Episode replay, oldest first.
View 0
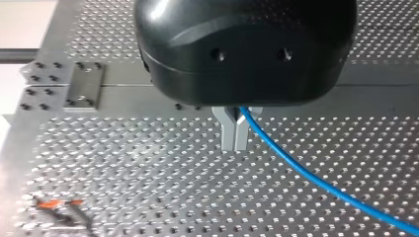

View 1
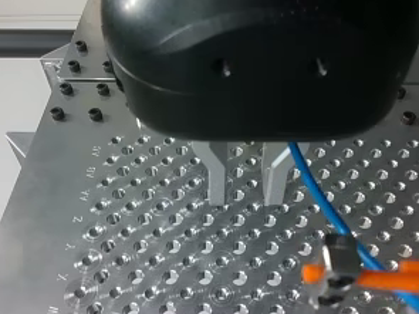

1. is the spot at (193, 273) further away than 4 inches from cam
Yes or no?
yes
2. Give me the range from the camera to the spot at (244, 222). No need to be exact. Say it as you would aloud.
eleven inches
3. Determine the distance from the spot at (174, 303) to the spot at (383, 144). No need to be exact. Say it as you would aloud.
eight inches
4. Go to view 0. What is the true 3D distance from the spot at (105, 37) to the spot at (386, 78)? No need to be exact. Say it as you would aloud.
twenty inches
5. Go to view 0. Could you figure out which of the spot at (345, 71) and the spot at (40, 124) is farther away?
the spot at (345, 71)
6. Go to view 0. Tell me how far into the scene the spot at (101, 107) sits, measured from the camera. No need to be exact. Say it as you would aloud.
nineteen inches
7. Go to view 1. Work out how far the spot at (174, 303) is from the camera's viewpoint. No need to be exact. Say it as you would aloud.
nine inches
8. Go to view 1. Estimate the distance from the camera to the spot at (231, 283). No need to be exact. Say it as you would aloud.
ten inches
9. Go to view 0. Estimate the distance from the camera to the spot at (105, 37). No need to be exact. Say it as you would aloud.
twenty-two inches
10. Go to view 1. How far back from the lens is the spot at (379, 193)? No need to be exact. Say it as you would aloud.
eleven inches
